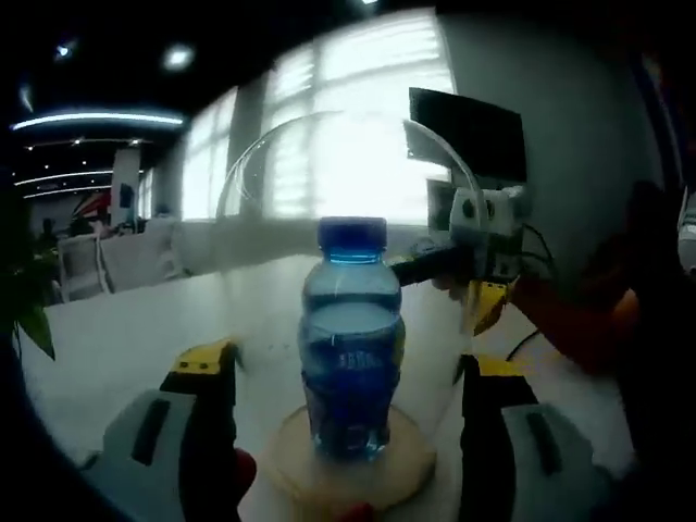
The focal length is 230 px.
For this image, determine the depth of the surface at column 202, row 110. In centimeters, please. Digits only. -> 266.3
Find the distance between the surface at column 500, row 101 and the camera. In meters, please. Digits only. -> 0.952
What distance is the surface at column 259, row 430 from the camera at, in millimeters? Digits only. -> 175
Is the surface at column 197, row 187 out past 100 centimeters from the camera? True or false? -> True
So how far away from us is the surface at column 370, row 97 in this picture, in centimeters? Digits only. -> 141.9
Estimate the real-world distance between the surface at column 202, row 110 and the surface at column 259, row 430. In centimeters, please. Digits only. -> 430.6
